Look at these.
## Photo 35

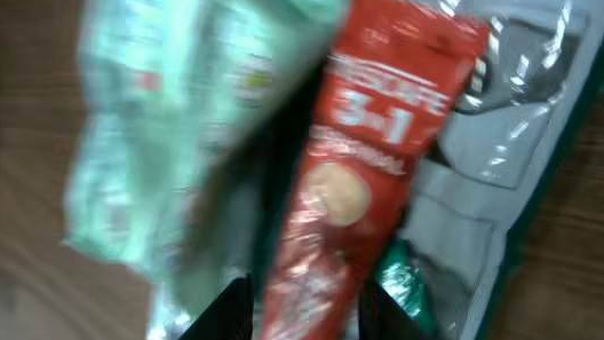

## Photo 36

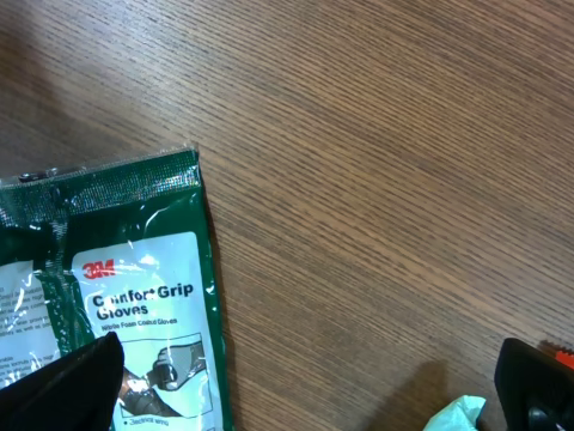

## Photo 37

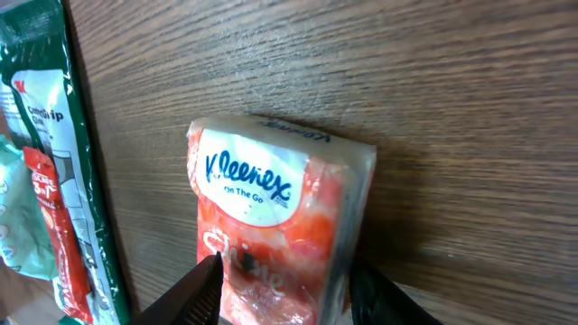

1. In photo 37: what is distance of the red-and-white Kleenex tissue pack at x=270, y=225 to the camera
82 millimeters or so.
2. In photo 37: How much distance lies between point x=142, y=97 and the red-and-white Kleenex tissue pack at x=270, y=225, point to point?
My estimate is 103 millimeters.
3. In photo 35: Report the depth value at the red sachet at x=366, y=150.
Looks like 91 millimeters.
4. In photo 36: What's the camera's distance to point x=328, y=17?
Around 179 millimeters.
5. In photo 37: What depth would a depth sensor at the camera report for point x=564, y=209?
About 66 millimeters.
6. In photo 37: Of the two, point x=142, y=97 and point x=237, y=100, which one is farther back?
Point x=142, y=97 is further away.
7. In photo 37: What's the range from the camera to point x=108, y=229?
It's about 201 millimeters away.
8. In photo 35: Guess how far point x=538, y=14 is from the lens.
Looks like 73 millimeters.
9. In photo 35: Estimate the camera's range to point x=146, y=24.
I'd estimate 103 millimeters.
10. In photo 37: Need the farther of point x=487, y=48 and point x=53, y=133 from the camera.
Point x=53, y=133 is further.
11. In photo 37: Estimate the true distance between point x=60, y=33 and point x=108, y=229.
Best guess: 125 millimeters.
